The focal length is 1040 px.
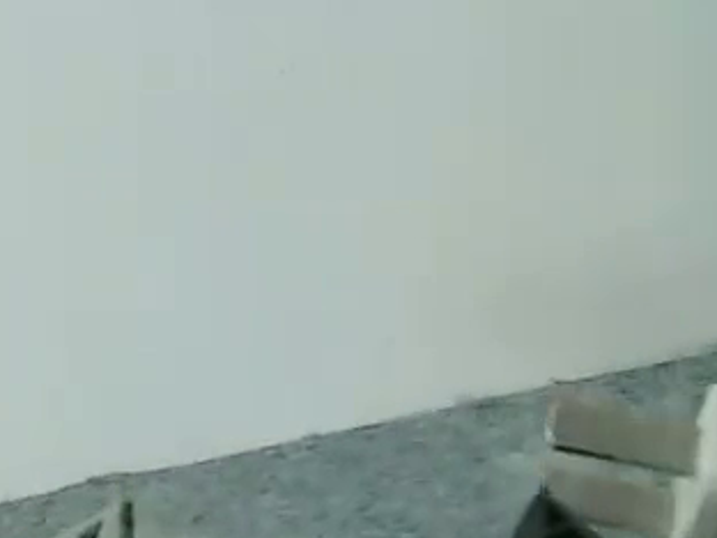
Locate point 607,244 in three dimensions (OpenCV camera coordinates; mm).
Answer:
(108, -10, 471)

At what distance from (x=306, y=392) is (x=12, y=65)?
196 mm

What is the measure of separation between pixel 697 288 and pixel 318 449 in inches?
7.29

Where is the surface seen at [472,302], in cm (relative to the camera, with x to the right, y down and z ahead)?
(5.1, 1.5, 47.6)

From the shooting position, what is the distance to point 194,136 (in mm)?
435

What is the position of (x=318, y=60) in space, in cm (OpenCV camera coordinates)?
(-1.7, -8.4, 42.6)

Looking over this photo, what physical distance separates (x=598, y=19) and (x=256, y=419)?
0.754ft

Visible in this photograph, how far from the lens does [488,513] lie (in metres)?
0.42

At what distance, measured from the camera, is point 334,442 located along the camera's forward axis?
491 millimetres

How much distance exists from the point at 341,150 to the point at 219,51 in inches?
2.56

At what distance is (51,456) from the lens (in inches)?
19.37

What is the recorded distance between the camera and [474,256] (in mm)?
468

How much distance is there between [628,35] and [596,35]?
0.01 metres

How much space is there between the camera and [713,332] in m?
0.49

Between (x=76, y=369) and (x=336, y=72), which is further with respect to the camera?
(x=76, y=369)

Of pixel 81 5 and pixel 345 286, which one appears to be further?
pixel 345 286

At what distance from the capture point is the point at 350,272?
18.33 inches

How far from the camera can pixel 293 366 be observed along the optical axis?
0.48 metres

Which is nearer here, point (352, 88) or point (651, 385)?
point (352, 88)

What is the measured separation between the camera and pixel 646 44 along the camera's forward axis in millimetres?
437

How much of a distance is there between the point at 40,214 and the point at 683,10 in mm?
275
